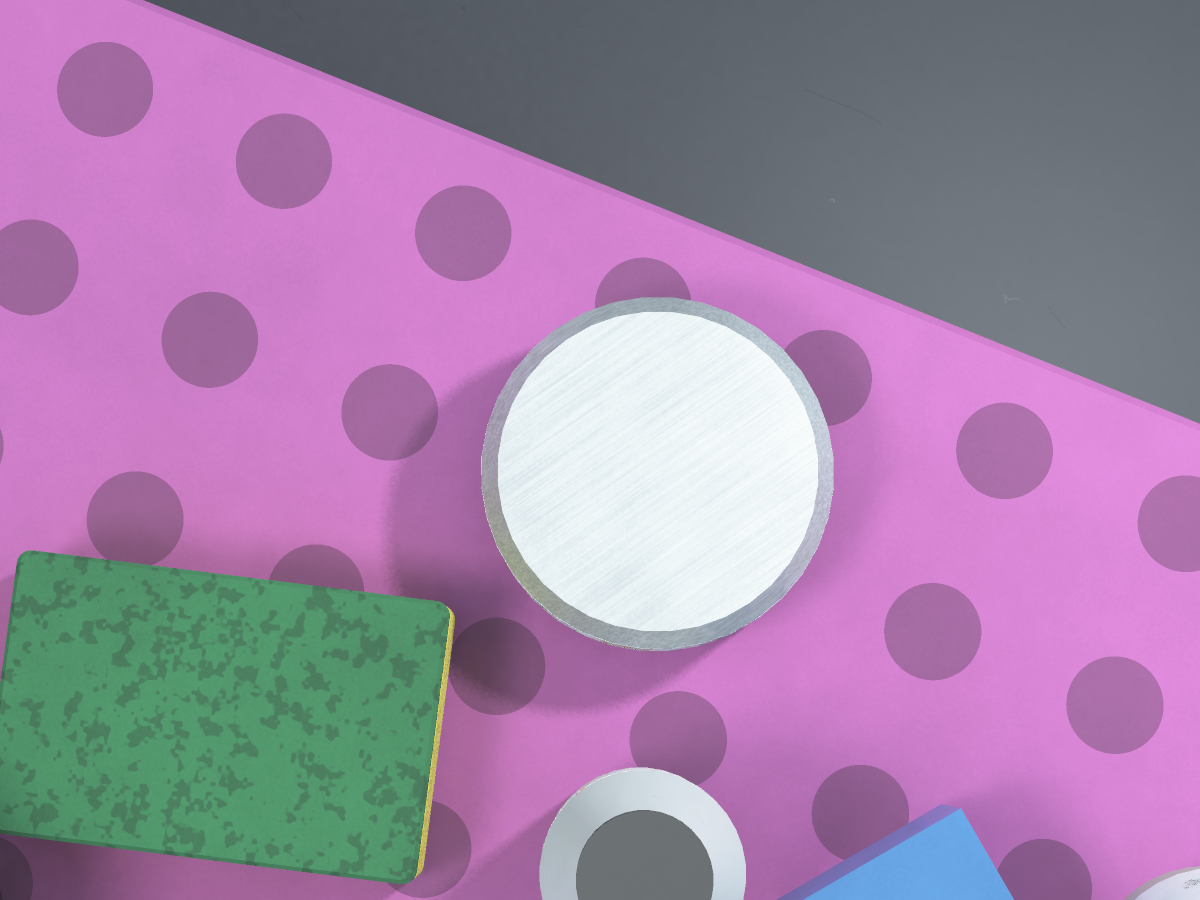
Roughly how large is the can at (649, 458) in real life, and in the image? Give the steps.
Actual size ≈ 8.4 cm
Edges: (570, 320), (744, 625)
Size in the image = √((744 − 570)² + (625 − 320)²) = 351 px
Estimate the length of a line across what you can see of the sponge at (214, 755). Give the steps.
Actual size ≈ 6.7 cm
Edges: (201, 858), (237, 576)
Size in the image = √((237 − 201)² + (858 − 576)²) = 284 px
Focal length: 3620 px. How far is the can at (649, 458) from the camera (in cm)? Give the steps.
Depth = focal length × actual size / size in the image = 3620 × 8.4 / 351 = 86.6 cm
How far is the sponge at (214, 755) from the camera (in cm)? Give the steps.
Depth = focal length × actual size / size in the image = 3620 × 6.7 / 284 = 85.4 cm
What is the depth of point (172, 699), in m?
0.860
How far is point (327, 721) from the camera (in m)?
0.860
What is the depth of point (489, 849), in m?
0.896
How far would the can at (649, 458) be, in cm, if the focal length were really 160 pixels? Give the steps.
Depth = focal length × actual size / size in the image = 160 × 8.4 / 351 = 3.8 cm
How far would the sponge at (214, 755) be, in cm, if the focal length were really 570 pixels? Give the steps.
Depth = focal length × actual size / size in the image = 570 × 6.7 / 284 = 13.4 cm
